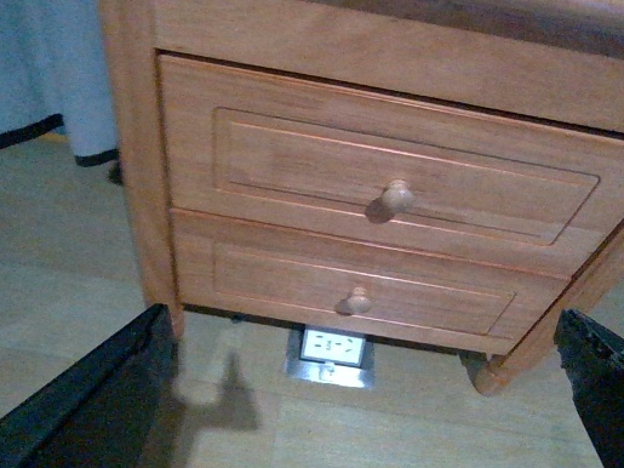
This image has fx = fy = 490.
[INFO] point (522, 183) distance from lens: 0.36 meters
[INFO] the floor socket plate at (332, 354) distance from lens: 0.63 meters
[INFO] point (148, 171) distance from lens: 0.39 meters
[INFO] point (274, 376) distance from lens: 0.61 meters
[INFO] point (161, 53) distance from lens: 0.32 meters
[INFO] point (212, 119) distance from lens: 0.35 meters
